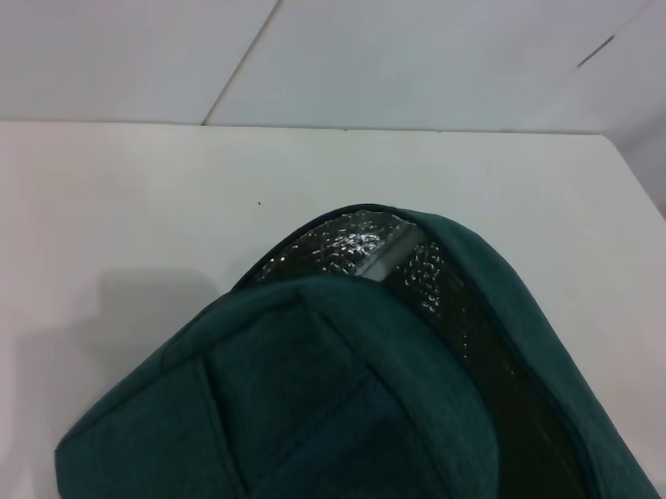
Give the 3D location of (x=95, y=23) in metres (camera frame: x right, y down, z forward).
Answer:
(-0.119, -0.118, 0.328)

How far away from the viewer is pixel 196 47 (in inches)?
14.89

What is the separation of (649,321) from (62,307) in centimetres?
59.4

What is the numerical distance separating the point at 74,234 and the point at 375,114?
286mm

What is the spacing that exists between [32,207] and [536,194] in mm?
506

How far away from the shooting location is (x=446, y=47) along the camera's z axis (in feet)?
1.627

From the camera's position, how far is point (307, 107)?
49.0 centimetres

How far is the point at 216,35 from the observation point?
378 mm

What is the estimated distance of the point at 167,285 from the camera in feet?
1.221

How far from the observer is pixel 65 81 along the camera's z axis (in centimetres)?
35.7

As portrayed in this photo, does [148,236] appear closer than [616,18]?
Yes

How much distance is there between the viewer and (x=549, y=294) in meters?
0.600

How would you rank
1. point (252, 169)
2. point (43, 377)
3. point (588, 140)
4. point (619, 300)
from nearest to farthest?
1. point (43, 377)
2. point (252, 169)
3. point (619, 300)
4. point (588, 140)

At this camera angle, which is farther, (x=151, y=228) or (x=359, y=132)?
(x=359, y=132)

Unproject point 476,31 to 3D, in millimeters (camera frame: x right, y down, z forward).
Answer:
(115, -171, 492)

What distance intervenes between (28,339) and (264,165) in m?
0.216

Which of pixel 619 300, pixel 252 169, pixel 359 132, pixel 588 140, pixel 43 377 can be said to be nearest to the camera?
pixel 43 377

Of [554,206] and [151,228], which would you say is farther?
[554,206]

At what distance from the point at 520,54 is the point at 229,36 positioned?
0.289 metres

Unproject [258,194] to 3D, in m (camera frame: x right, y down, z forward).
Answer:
(-0.049, -0.041, 0.452)

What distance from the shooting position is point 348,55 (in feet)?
1.479

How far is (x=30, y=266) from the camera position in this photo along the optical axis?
1.082 feet

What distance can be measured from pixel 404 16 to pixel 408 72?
7.2cm
